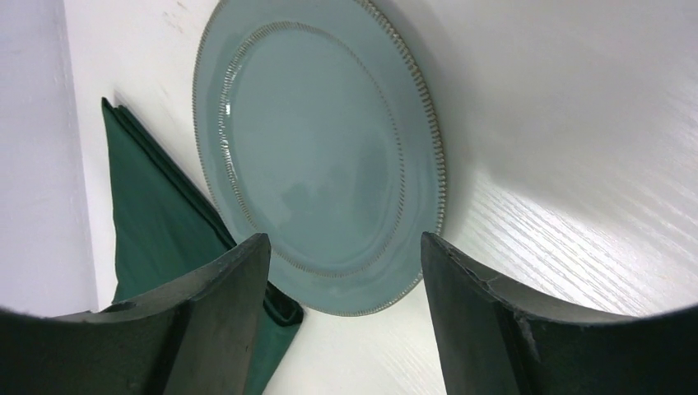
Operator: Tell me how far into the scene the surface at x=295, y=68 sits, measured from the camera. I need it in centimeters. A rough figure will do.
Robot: About 22 cm from the camera.
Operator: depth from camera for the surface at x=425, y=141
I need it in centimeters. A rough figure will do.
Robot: The surface at x=425, y=141 sits about 16 cm away.
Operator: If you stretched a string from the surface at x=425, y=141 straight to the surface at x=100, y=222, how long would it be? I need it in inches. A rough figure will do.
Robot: It comes to 27 in.
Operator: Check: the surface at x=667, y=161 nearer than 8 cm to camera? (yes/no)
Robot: No
